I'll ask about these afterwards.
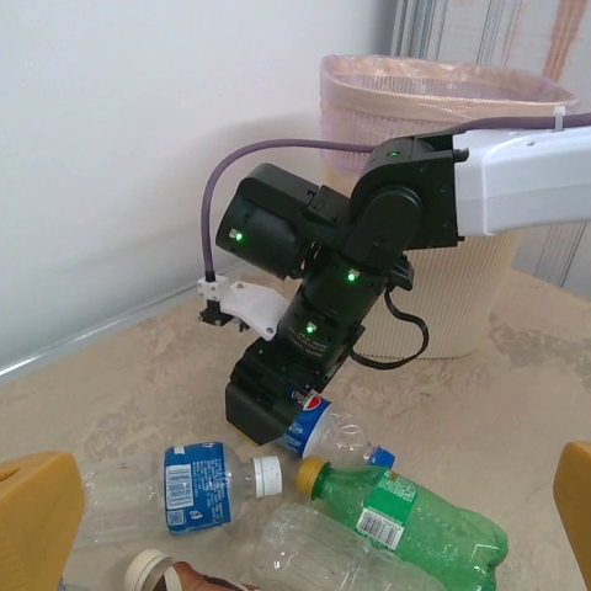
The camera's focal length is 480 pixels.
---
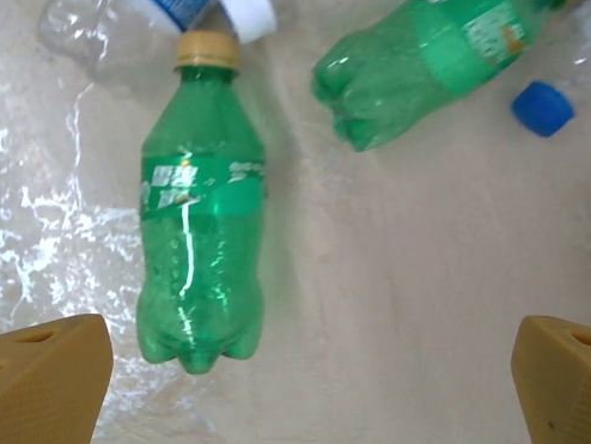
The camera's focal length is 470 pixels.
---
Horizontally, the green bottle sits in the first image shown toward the right.
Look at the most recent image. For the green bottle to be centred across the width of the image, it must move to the right.
